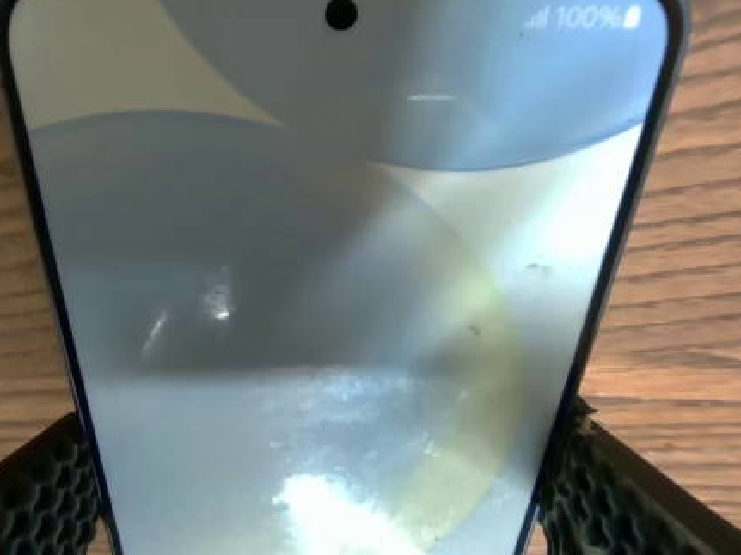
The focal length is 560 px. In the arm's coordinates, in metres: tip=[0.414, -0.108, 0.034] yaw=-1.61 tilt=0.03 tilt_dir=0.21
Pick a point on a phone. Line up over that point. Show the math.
Phone: at (334, 136)
Where the gripper would land: (292, 444)
Error right in the image ~ 0.005 m
Error up in the image ~ 0.054 m
Image right, in the arm's axes = (cos(yaw), sin(yaw)) = (cos(-1.61), sin(-1.61)) = (-0.039, -0.999)
Image up, in the arm's axes = (-sin(yaw), cos(yaw)) = (0.999, -0.039)
Move = error right * image right + error up * image up = 0.005 * (-0.039, -0.999) + 0.054 * (0.999, -0.039) = (0.054, -0.007) m
New position = tip + move = (0.414, -0.108) + (0.054, -0.007) = (0.468, -0.115) m
Length of the move = sqrt(0.054**2 + (-0.007)**2) = 0.054 m
Lined up before moving (within 0.02 m)? 0.054 >= 0.02, so no
